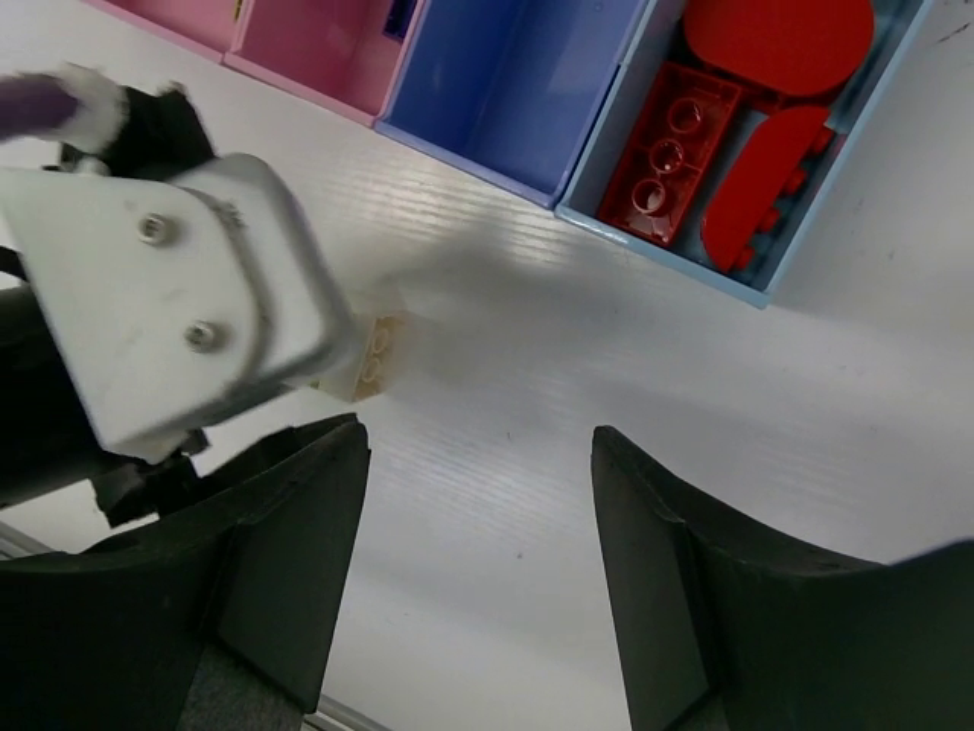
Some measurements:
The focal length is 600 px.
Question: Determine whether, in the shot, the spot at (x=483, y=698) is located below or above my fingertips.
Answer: below

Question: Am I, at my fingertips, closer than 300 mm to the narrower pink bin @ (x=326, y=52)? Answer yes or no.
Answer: yes

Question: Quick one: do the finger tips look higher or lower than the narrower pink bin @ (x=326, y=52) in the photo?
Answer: lower

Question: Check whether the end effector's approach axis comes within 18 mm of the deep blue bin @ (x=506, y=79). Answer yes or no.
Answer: yes

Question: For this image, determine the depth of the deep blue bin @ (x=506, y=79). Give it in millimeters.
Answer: 269 mm

